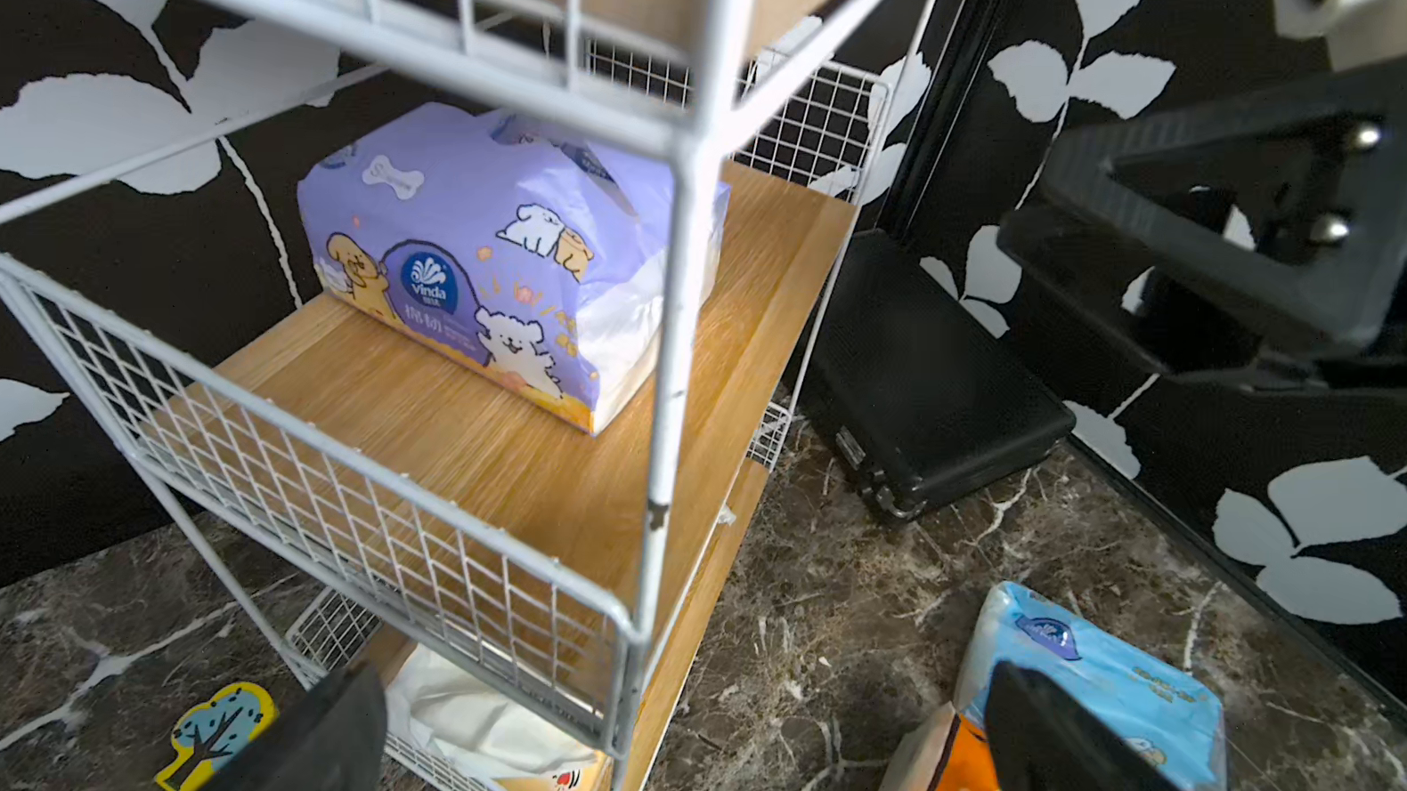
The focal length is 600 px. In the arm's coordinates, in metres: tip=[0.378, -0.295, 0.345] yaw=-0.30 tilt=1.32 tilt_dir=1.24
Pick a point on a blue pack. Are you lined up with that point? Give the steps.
Blue pack: pixel (1142, 697)
Going straight down, the gripper lands: below the picture
Error right in the picture ≈ 0.336 m
Error up in the picture ≈ 0.119 m
Picture right, in the arm's axes = (cos(yaw), sin(yaw)) = (cos(-0.30), sin(-0.30)) = (0.955, -0.296)
Picture up, in the arm's axes = (-sin(yaw), cos(yaw)) = (0.296, 0.955)
Move = error right × picture right + error up × picture up = 0.336 × (0.955, -0.296) + 0.119 × (0.296, 0.955) = (0.356, 0.014) m
Goal = tip + move = (0.378, -0.295) + (0.356, 0.014) = (0.734, -0.281) m
Distance to move = √(0.356² + 0.014²) = 0.356 m
Lined up (within 0.02 m)? 0.356 ≥ 0.02, so no
